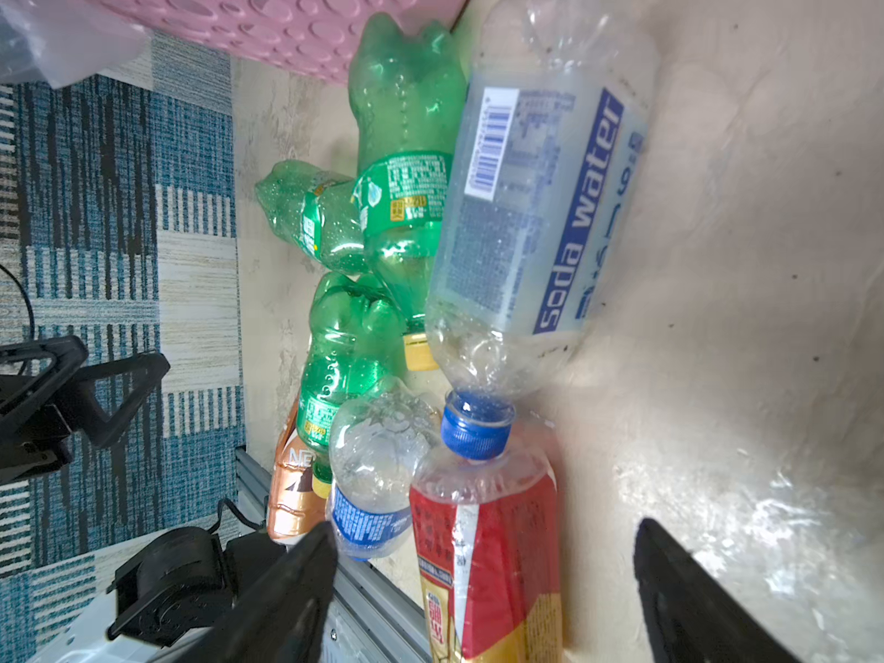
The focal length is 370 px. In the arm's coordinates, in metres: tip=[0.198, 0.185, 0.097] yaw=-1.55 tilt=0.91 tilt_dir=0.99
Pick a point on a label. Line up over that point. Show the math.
Label: pixel (400, 189)
Going straight down, the gripper lands at: (630, 456)
Gap right in the image ≈ -0.079 m
Gap up in the image ≈ 0.108 m
Image right, in the arm's axes = (cos(yaw), sin(yaw)) = (cos(-1.55), sin(-1.55)) = (0.021, -1.000)
Image up, in the arm's axes = (-sin(yaw), cos(yaw)) = (1.000, 0.021)
Move = gap right × image right + gap up × image up = -0.079 × (0.021, -1.000) + 0.108 × (1.000, 0.021) = (0.106, 0.081) m
Goal = tip + move = (0.198, 0.185) + (0.106, 0.081) = (0.304, 0.266) m
Distance to move = √(0.106² + 0.081²) = 0.133 m
Lined up before the move (within 0.02 m)? 0.133 ≥ 0.02, so no
